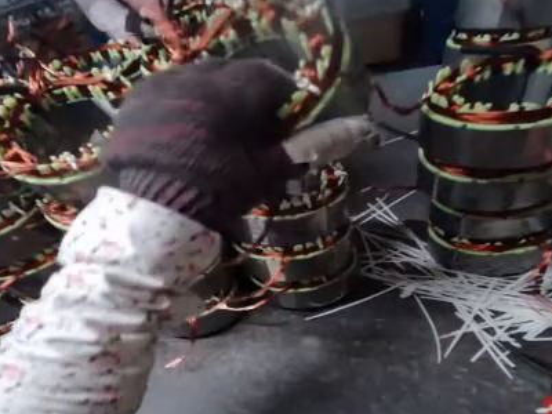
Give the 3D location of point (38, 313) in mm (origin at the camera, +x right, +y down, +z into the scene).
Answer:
(-121, 70, 201)

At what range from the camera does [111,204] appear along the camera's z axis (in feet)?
0.679

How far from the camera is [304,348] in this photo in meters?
0.396

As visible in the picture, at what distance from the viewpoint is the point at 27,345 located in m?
0.189

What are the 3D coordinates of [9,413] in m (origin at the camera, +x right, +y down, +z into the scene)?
(-0.129, 0.130, 0.174)

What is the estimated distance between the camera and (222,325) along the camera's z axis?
43.5 cm

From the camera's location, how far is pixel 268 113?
217 millimetres

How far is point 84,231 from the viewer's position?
21.1 centimetres

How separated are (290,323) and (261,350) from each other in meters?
0.049

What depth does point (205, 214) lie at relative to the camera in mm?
212

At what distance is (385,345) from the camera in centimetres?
38.2

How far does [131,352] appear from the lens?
0.204 m

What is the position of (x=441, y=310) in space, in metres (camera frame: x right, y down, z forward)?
(0.160, 0.133, 0.408)
